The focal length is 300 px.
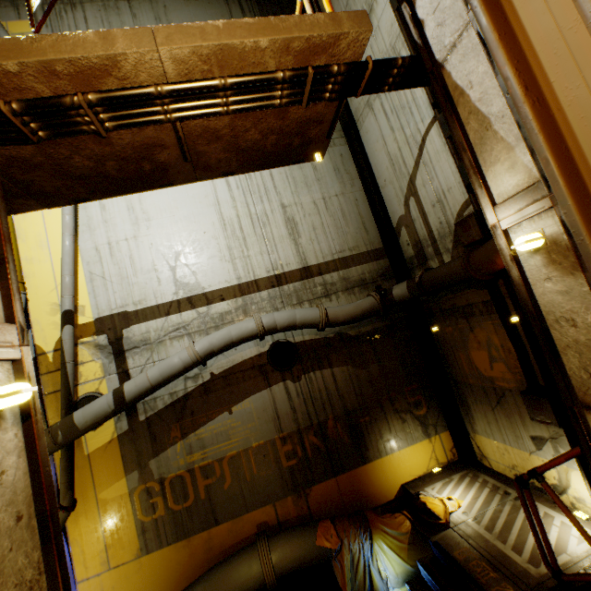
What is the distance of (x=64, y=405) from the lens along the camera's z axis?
21.2ft

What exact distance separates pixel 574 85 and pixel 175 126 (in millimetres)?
3382

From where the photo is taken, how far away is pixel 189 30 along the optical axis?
2.52m

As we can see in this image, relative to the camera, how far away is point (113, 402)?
595 cm

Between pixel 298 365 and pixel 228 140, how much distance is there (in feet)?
18.6

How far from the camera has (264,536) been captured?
615cm

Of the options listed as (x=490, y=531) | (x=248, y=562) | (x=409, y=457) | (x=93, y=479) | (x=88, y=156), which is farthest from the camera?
(x=409, y=457)

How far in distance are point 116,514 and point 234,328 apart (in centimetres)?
494

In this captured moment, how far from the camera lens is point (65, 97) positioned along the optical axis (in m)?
2.58

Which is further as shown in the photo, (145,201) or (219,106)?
(145,201)

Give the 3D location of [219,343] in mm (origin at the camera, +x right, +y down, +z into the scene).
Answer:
(-1667, 1061, 6465)

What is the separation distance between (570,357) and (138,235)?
8.62m

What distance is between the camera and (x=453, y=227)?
250 inches

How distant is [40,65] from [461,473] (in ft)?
33.1

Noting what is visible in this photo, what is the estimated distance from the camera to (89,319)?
23.9 ft

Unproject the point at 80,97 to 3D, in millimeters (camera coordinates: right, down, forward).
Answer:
(-1877, -1732, 2584)

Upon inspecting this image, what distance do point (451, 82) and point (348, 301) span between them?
243 inches

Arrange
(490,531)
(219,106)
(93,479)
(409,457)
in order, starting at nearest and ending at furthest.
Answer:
(219,106), (490,531), (93,479), (409,457)

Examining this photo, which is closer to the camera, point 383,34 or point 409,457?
point 383,34

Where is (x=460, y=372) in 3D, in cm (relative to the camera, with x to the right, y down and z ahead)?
(411, 192, 738)

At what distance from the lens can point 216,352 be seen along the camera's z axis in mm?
6488

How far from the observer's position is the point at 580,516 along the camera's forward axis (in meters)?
5.09
